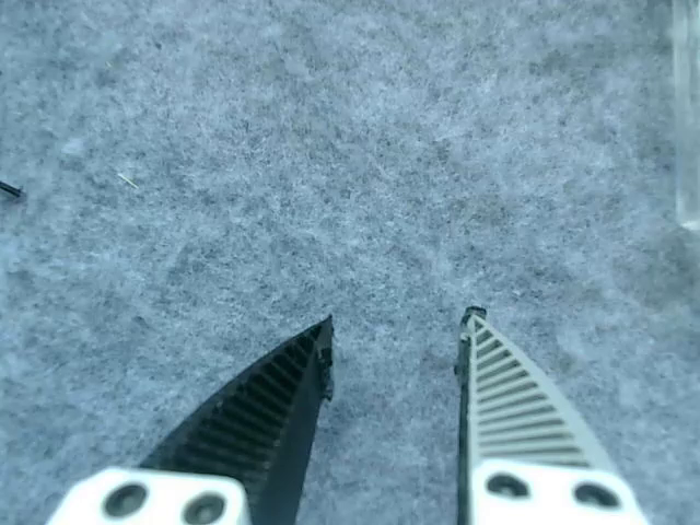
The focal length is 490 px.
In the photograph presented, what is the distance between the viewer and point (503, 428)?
0.09m

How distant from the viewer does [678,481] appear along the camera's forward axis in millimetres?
128

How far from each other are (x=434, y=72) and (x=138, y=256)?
3.69 inches

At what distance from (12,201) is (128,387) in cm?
5.9

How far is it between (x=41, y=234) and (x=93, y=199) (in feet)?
0.05

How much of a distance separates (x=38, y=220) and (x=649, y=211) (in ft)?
0.54

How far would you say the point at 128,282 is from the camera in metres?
0.13

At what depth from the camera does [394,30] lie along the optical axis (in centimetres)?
13.6

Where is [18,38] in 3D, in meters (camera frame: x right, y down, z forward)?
(-0.093, -0.063, 0.137)

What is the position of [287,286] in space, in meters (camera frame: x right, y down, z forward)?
(-0.017, 0.006, 0.131)

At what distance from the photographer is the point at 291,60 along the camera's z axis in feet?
0.44

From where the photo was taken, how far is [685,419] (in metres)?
0.13

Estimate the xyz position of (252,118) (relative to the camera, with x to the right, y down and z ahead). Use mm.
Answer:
(-27, -39, 134)

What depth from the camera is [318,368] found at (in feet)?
0.39

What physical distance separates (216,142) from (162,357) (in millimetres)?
59

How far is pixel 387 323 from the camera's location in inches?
5.16

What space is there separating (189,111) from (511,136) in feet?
0.29

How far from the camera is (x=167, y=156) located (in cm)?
13.3
